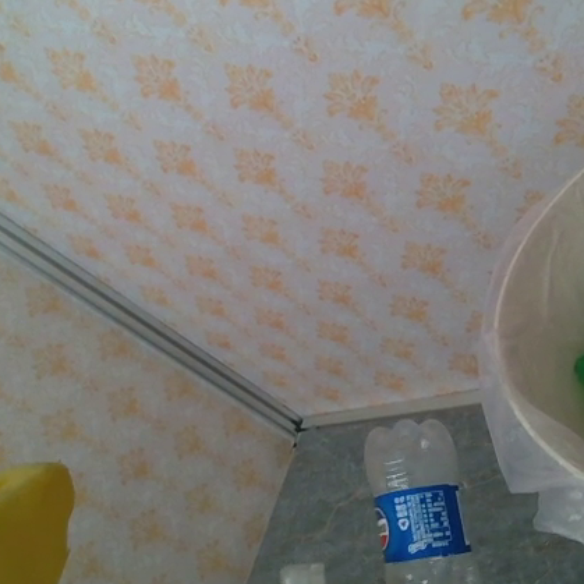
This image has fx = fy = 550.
If the hand keeps moving straight where it points, how far until the fingertips are level with the held bottle at 423,527? (in centimetres)
Answer:
16.6 centimetres
Tell me which way, left or right, the TCP should go for the held bottle at 423,527.
Answer:
right
Along the tool's up/down axis, how far is the held bottle at 423,527 from the gripper's pointing line? (in centimetres)
Answer:
20.7 centimetres down
